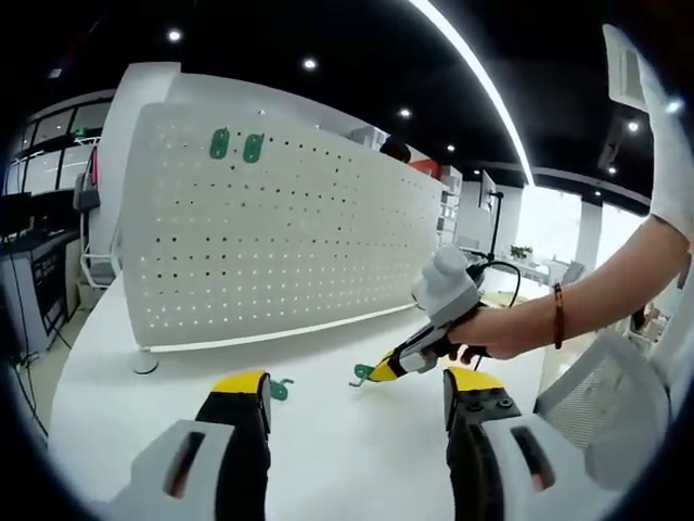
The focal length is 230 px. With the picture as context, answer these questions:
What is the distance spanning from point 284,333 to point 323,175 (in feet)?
0.97

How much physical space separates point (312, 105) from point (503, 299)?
3.18m

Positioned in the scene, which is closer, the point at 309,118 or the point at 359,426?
the point at 359,426

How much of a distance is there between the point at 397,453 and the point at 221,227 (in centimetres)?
36.7

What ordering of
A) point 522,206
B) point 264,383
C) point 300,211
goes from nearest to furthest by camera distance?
1. point 264,383
2. point 300,211
3. point 522,206

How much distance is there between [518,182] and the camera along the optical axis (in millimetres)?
4453

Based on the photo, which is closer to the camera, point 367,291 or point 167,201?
point 167,201

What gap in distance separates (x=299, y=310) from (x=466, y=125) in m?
4.24

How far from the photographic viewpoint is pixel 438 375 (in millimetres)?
342

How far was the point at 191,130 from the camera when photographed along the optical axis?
21.2 centimetres

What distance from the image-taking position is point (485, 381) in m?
0.09

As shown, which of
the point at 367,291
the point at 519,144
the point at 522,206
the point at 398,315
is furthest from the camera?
the point at 522,206

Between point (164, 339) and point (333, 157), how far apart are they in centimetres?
41.8

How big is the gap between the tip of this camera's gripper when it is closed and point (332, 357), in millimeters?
265

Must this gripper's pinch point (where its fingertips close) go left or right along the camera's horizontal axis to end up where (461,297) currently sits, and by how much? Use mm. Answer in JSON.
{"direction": "right", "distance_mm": 116}

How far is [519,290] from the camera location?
106.9 cm

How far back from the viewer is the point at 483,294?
0.87 m

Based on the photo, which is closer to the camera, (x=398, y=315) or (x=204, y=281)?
(x=204, y=281)

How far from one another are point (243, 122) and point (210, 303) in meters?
0.28

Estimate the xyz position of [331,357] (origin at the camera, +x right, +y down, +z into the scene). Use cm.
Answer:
(-3.7, 15.5, 36.5)

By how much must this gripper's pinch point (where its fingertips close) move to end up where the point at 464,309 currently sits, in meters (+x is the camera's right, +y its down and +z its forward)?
(0.123, -0.003, 0.099)

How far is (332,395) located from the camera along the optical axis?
275 mm

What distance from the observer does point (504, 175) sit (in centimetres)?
450.7

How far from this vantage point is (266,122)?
0.28m

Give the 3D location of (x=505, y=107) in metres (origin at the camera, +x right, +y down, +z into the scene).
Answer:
(1.741, -1.793, 1.701)

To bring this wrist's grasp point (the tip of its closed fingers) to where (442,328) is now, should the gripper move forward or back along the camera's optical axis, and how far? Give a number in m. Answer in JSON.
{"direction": "forward", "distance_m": 0.111}

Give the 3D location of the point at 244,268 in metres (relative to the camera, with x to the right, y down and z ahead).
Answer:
(-0.167, 0.005, 0.326)
